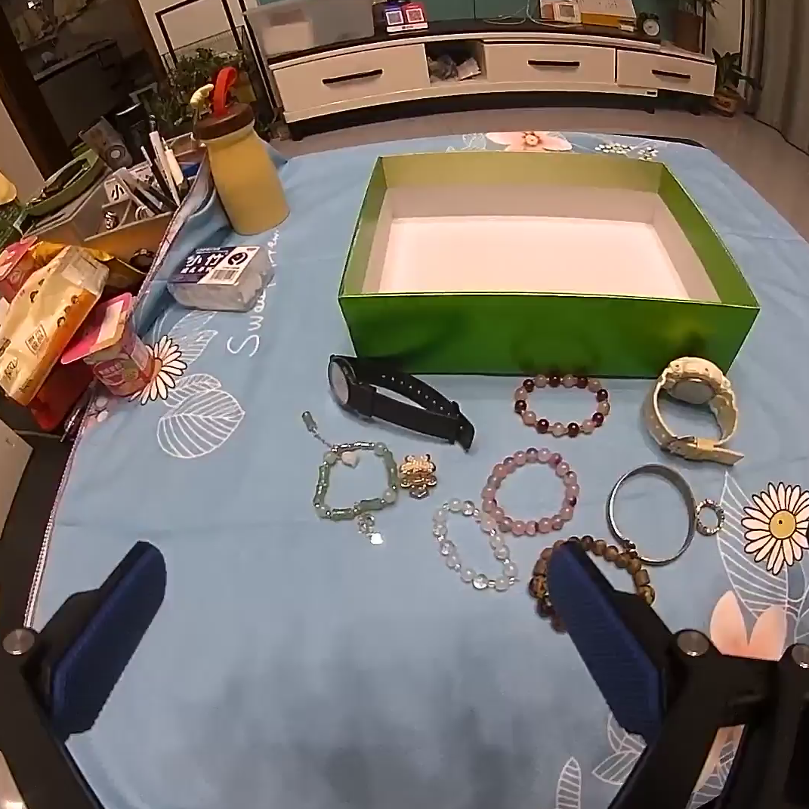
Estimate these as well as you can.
For a loop over y counting up from 0 in top-left-origin pixel coordinates, which is reached first, the gold charm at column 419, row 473 or the yellow jar? Answer: The yellow jar
From the camera's view, is the claim 'the yellow jar is not right of the gold charm' mistaken? Answer: No
If a vertical line swept across the image from right to left, which would it hit last: the yellow jar or the gold charm? Answer: The yellow jar
If someone wrongly assumed the black watch and the yellow jar were equally far from the camera, would they underestimate or overestimate how big the black watch is compared with the yellow jar? Answer: Overestimate
